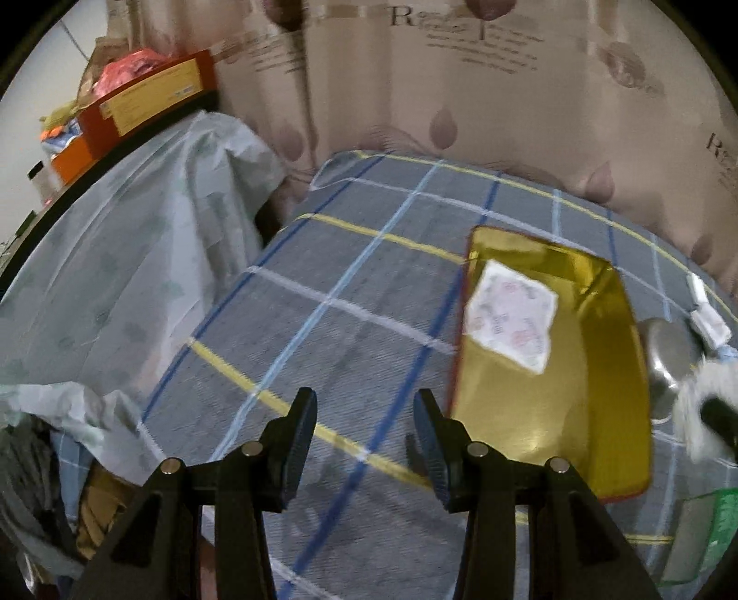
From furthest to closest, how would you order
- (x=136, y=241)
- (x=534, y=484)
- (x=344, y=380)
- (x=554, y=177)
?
(x=136, y=241)
(x=554, y=177)
(x=344, y=380)
(x=534, y=484)

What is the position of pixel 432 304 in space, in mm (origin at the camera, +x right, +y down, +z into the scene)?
(64, -13, 261)

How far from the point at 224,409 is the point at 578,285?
0.38 metres

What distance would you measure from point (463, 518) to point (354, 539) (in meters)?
0.08

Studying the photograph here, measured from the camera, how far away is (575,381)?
197 millimetres

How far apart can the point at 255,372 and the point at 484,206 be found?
35.1cm

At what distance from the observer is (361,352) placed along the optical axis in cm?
23.7

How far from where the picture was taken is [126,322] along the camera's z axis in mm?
489

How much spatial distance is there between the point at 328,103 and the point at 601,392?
54.3 cm

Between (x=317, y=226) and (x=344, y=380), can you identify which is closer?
(x=344, y=380)

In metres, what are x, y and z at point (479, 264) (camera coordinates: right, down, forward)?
(0.119, -0.055, 0.273)

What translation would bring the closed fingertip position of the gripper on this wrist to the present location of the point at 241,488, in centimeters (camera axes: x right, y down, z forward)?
(-3.2, 1.0, -7.1)

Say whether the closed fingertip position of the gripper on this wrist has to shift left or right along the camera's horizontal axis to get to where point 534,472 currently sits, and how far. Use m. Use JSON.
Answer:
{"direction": "right", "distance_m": 0.052}

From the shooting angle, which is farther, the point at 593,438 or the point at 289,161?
the point at 289,161

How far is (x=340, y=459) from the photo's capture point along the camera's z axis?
18.6 cm

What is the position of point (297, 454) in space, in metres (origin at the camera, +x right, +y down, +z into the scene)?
(-0.022, 0.046, 0.084)

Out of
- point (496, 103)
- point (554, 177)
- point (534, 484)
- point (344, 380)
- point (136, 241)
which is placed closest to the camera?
point (534, 484)

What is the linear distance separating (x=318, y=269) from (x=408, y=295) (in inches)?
4.01

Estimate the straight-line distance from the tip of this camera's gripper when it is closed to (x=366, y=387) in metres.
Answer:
0.09

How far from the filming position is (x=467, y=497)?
62 mm

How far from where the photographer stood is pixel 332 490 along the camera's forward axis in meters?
0.17

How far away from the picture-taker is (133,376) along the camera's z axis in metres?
0.52

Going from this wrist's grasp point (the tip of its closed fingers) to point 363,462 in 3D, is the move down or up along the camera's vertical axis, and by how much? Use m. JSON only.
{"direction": "down", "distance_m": 0.069}

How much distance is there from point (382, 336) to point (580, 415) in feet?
0.63

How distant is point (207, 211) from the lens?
579 millimetres

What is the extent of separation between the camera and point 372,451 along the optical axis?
0.617 feet
